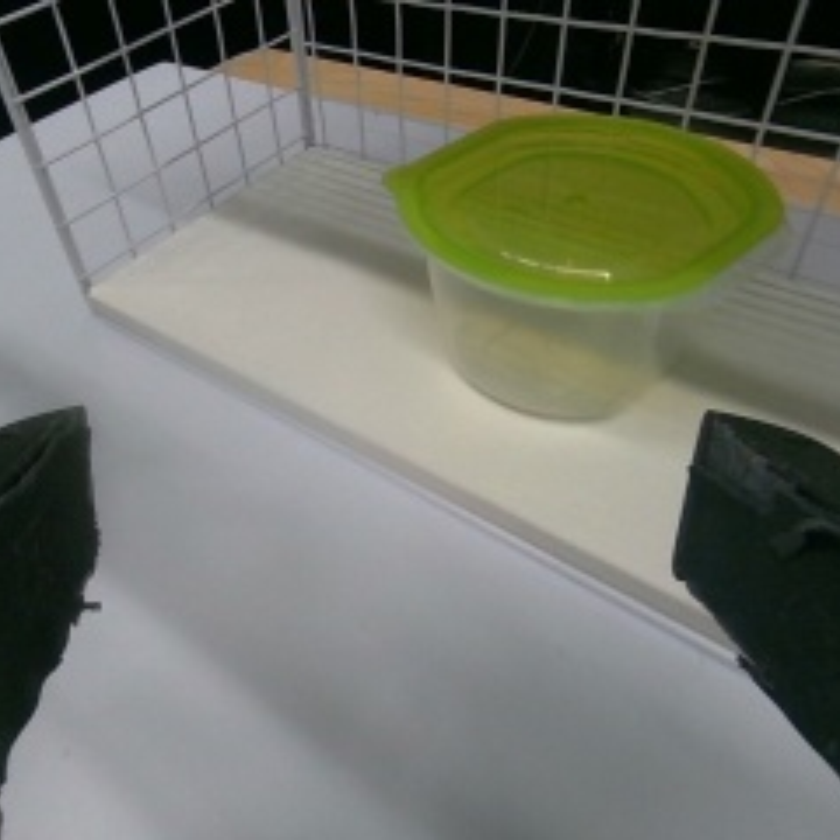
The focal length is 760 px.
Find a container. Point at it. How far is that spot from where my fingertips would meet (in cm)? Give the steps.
Where the fingertips would meet: pixel (370, 463), depth ≈ 11.2 cm
Container: pixel (586, 218), depth ≈ 22.3 cm
Ahead = object depth - fingertip depth = 22.3 - 11.2 = 11.1 cm
Right of the fingertips ≈ 7.2 cm
Down from the fingertips ≈ -6.5 cm
Total distance = √(ahead² + right² + down²) = √(11.1² + 7.2² + (-6.5)²) = 14.7 cm
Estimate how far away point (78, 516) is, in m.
0.09
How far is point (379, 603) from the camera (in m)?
0.22
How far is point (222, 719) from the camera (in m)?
0.20
